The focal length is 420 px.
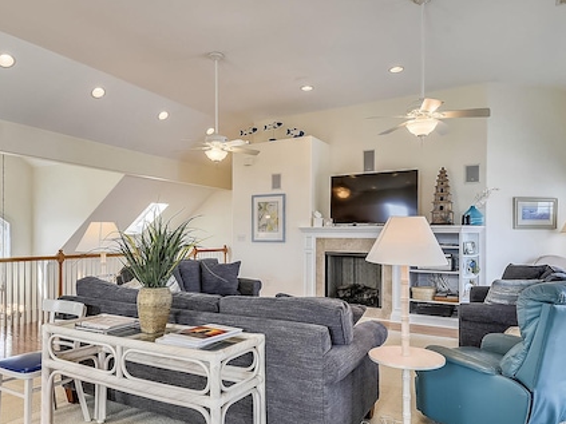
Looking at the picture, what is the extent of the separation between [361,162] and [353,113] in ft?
2.72

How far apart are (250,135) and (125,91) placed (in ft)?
8.06

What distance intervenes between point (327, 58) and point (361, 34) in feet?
2.23

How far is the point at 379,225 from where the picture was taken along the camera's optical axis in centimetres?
644

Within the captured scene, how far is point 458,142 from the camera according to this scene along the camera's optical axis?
6288 mm

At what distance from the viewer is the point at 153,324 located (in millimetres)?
2383

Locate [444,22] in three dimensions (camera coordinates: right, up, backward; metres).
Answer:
(1.61, 1.88, -4.35)

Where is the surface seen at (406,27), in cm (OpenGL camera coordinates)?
(125, 187, -444)

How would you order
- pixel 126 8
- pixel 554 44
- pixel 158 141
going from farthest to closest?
pixel 158 141 → pixel 554 44 → pixel 126 8

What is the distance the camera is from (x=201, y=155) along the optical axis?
28.7 ft

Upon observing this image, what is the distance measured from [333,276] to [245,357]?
4655 millimetres

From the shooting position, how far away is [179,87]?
6186 mm

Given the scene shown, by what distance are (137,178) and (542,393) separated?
7.20m

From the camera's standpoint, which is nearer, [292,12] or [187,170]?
[292,12]

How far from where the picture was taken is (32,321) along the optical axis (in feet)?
20.2

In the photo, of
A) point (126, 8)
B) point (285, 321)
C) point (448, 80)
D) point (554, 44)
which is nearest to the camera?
point (285, 321)

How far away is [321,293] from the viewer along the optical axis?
6765mm

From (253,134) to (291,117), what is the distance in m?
0.76

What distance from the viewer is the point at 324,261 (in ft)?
22.4

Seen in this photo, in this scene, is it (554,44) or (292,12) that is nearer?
(292,12)

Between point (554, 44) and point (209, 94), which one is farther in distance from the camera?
point (209, 94)

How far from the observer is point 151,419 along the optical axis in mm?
2911

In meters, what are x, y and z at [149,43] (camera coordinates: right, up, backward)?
(-1.48, 1.85, -4.77)
